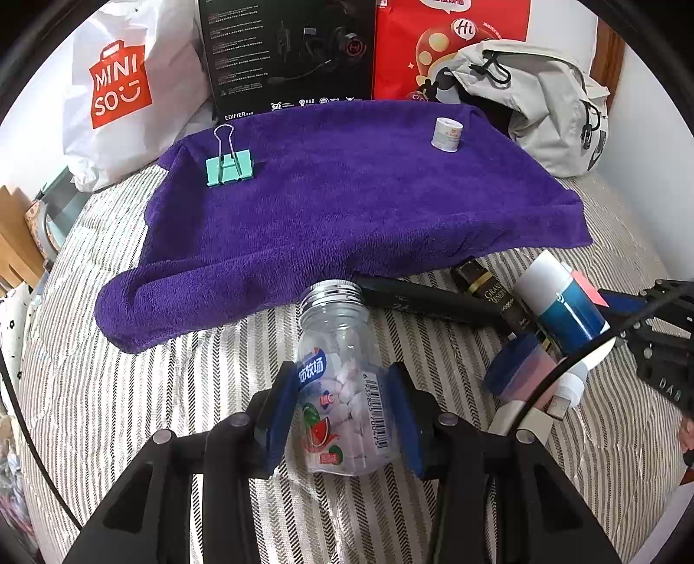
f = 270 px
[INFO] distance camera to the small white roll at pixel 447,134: 21.6 centimetres
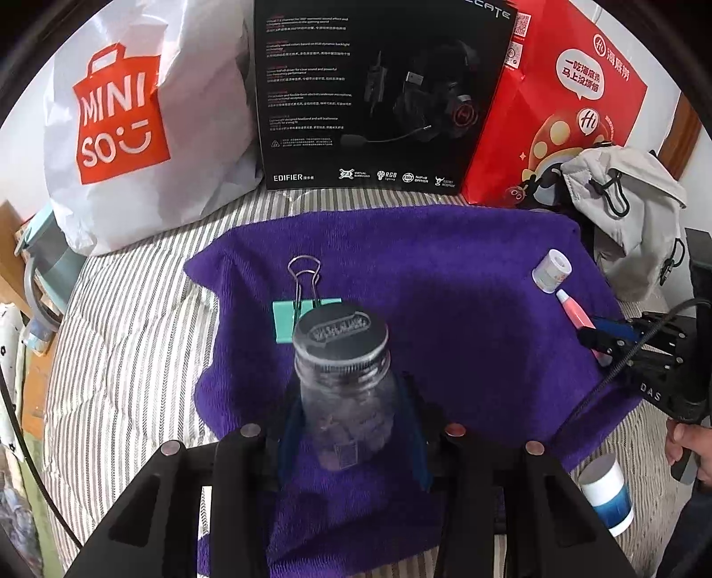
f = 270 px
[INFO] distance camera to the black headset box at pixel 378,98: 17.8 centimetres
